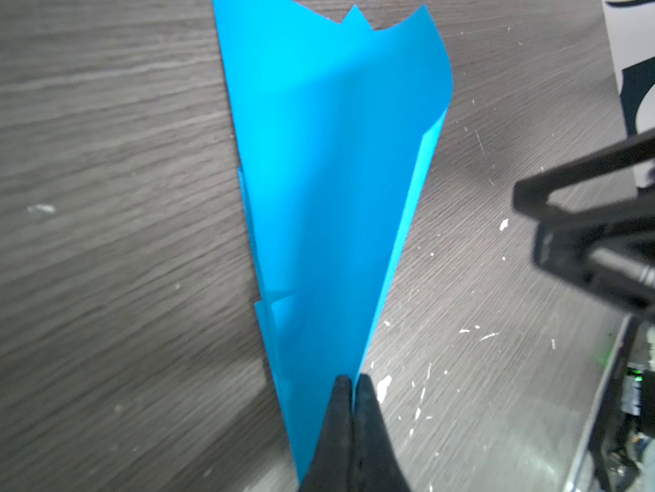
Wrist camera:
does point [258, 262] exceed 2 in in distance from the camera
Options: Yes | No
Yes
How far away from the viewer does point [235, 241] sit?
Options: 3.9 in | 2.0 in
3.9 in
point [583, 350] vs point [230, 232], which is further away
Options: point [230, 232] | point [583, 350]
point [583, 350]
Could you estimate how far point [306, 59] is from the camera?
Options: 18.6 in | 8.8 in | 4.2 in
4.2 in
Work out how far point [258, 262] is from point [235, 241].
0.4 in.
